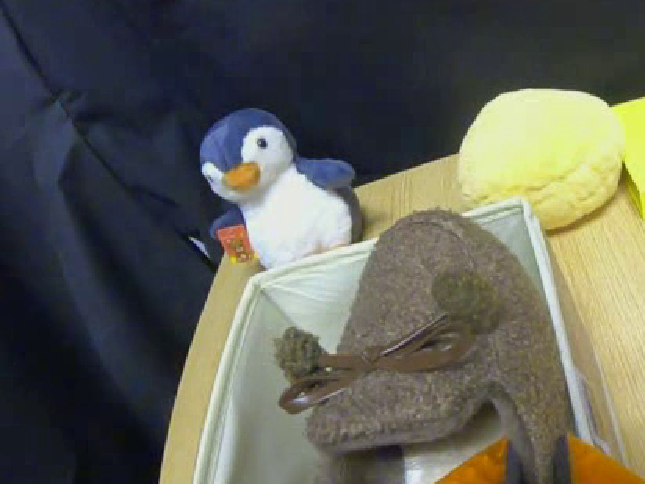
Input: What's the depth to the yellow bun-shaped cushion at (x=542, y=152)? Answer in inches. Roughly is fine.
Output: Estimated at 16 in.
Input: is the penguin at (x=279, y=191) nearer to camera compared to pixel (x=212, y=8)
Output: yes
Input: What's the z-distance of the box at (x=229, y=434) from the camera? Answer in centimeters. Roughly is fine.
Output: 27 cm or so.
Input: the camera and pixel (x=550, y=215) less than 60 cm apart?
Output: yes
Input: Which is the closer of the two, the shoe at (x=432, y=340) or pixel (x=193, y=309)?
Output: The shoe at (x=432, y=340), by the look of it.
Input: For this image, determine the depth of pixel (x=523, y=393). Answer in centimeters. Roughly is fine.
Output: 14 cm or so.
